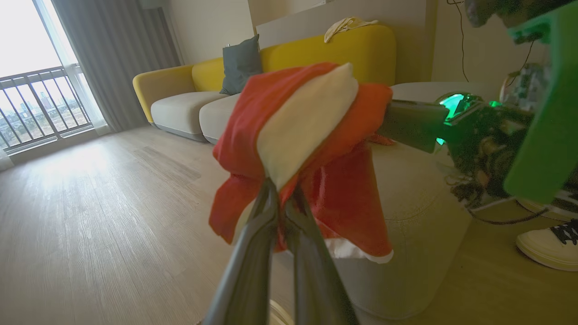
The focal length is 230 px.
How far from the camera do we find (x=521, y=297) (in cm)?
53.1

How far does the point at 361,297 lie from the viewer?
452 millimetres

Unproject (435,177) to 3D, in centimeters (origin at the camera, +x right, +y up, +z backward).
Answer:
(28.4, -2.9, -43.5)

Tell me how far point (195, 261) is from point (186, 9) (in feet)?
9.575

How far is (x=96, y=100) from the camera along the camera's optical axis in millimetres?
2607

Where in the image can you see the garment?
(293, 135)

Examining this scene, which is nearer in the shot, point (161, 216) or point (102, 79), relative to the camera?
point (161, 216)

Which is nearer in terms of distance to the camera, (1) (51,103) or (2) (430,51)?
(2) (430,51)

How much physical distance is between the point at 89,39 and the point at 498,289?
3824 mm

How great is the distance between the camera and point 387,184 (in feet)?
1.398

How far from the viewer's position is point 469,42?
47.78 inches

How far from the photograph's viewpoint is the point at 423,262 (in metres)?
0.385

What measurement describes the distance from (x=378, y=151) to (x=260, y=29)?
6.197 ft

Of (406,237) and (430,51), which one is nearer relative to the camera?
(406,237)

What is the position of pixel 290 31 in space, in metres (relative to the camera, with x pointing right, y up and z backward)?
(0.008, 1.038, -1.735)

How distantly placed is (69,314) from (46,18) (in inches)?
125.29

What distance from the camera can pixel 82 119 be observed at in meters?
2.634

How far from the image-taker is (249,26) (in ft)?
6.742

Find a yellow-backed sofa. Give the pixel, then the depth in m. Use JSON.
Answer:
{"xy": [280, 58], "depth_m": 1.620}
